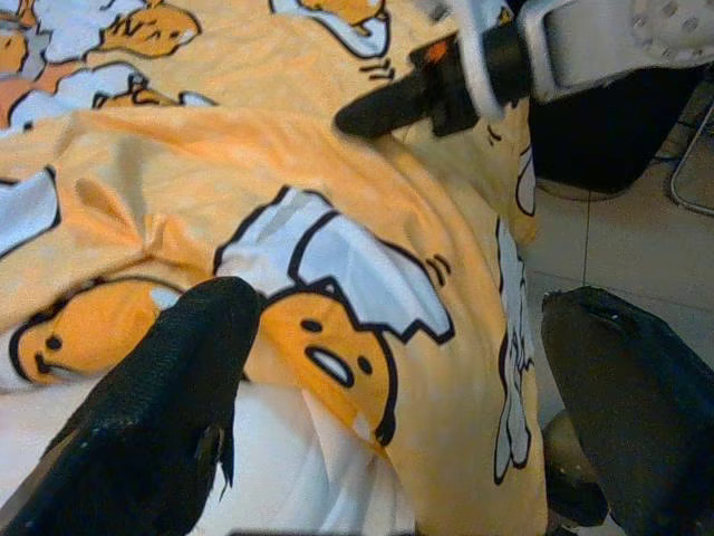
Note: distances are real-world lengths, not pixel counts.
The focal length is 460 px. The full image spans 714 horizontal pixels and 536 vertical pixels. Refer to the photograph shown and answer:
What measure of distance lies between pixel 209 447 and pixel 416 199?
302 mm

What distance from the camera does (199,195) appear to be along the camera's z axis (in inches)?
12.41

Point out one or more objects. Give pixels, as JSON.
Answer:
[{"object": "tiled floor", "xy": [637, 225]}]

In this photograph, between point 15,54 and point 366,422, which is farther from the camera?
point 15,54

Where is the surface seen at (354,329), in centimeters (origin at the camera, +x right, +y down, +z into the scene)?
(-0.6, 3.6, 26.8)

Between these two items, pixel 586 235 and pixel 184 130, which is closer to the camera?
pixel 184 130

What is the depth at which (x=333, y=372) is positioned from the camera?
260 mm

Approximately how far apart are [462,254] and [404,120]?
0.11 m

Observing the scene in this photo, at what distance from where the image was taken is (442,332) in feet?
0.98

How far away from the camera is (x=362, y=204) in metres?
0.35

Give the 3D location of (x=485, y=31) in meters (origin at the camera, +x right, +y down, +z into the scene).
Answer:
(0.069, -0.136, 0.257)

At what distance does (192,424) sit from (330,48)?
47.4 centimetres

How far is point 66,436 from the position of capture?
0.06m

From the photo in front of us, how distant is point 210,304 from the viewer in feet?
0.27

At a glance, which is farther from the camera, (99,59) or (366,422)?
(99,59)

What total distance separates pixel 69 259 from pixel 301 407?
0.17m

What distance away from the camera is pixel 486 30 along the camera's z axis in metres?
0.26

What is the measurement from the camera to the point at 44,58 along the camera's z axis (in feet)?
1.60
